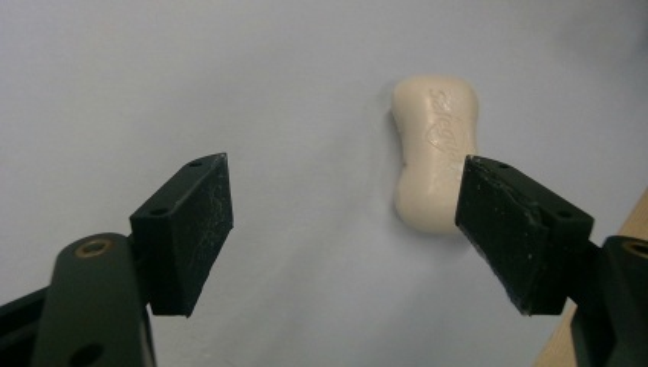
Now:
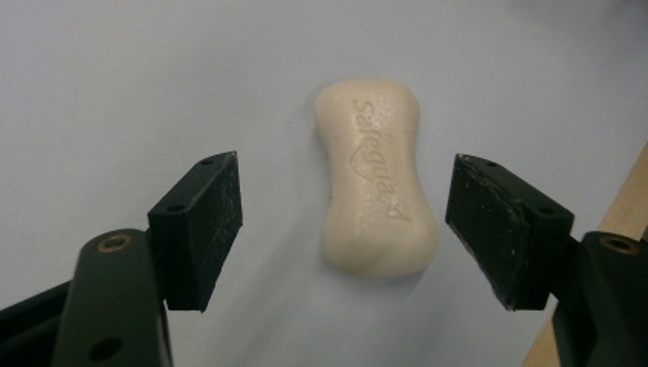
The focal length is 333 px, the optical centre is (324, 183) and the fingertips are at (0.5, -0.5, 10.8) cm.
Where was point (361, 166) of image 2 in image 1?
[434, 139]
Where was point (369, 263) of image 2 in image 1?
[438, 216]
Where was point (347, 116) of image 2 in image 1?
[424, 101]
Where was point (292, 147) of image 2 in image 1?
[367, 127]
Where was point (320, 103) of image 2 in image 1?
[398, 90]
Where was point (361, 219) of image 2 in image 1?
[435, 179]
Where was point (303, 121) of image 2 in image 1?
[377, 107]
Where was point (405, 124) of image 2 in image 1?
[471, 112]
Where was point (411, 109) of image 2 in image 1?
[475, 101]
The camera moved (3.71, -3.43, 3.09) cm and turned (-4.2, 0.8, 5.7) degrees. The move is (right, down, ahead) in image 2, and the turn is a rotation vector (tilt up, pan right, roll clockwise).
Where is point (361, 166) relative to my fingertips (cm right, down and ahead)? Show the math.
Same point in image 1: (434, 139)
Lens distortion: small
Corrected for the turn = (434, 139) rotated by (4.2, -0.8, -5.7) degrees = (424, 104)
Parallax in x = 424 - 361 = 63 px
Pixels from centre = 424 - 324 = 100 px
Depth = (focal length × move right - pixels from centre × move ahead) / parallax = (333 × 3.71 - 100 × 3.09) / 63 = (1235.43 - 309) / 63 = 926.43 / 63 = 14.7 cm
Right of the camera = (x - centre x) × depth / focal length = (361 - 324) × 14.7 / 333 = 1.6 cm
Down from the camera = (y - centre y) × depth / focal length = (166 - 183) × 14.7 / 333 = -0.8 cm
From the fingertips = (right, down, depth) - fingertips = (1.6, -0.8, 14.7) - (0.5, -0.5, 10.8) = (1.1, -0.3, 3.9) cm
Between the fingers? no
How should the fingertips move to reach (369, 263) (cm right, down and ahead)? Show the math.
Same point in image 1: (438, 216)
Lens distortion: small
Corrected for the turn = (438, 216) rotated by (4.2, -0.8, -5.7) degrees = (434, 180)
Parallax in y = 180 - 263 = -83 px
Pixels from centre = 180 - 183 = -3 px
Depth = (focal length × move down - pixels from centre × move ahead) / parallax = (333 × (-3.43) - (-3) × 3.09) / (-83) = (-1142.19 - (-9.27)) / (-83) = -1132.92 / (-83) = 13.6 cm
Right of the camera = (x - centre x) × depth / focal length = (369 - 324) × 13.6 / 333 = 1.8 cm
Down from the camera = (y - centre y) × depth / focal length = (263 - 183) × 13.6 / 333 = 3.3 cm
From the fingertips = (right, down, depth) - fingertips = (1.8, 3.3, 13.6) - (0.5, -0.5, 10.8) = (1.3, 3.8, 2.8) cm
Between the fingers? no
